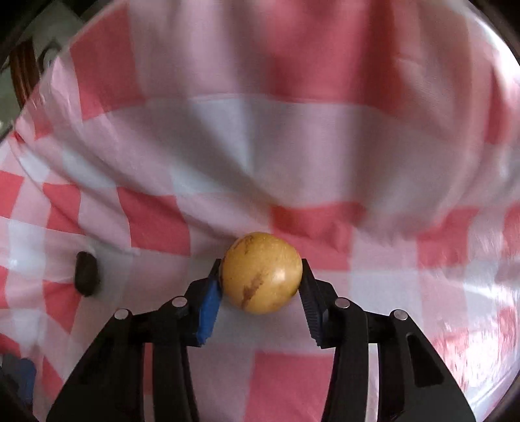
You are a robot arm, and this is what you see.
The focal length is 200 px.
**Question:** For a two-finger grasp, how wide is the yellow fruit?
**Answer:** 0.042 meters

**Question:** Nearer to camera: the yellow fruit, or the pink-and-white checked sheet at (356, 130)?
**Answer:** the pink-and-white checked sheet

